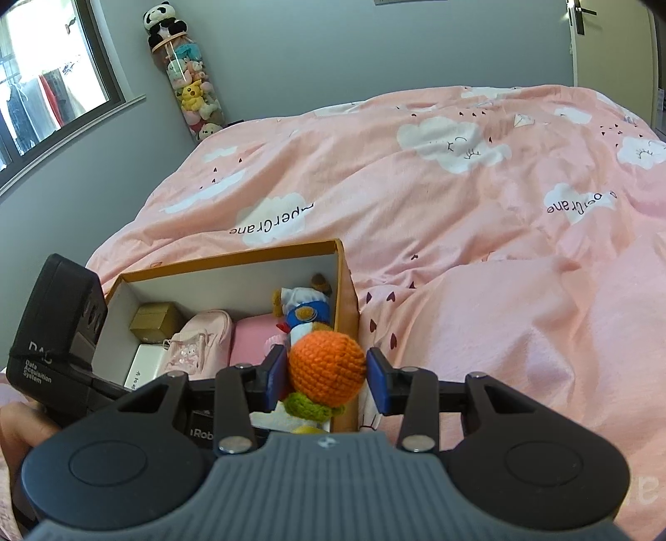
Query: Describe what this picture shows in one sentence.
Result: A black gripper holds a crocheted orange in front of an open box of small items on a bed with pink cloud-patterned bedding.
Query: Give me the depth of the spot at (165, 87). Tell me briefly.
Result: The depth of the spot at (165, 87) is 154.5 cm.
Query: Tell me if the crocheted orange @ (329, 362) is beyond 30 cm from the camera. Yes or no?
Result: No
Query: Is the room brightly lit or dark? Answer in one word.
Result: Bright
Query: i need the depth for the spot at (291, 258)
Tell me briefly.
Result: The spot at (291, 258) has a depth from the camera of 30.2 cm.
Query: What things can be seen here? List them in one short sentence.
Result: There is a black gripper, a crocheted orange, an open box of small items, a pink bedspread, a tube of plush toys, a window and a door.
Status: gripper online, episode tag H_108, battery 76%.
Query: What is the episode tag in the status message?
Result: H_108
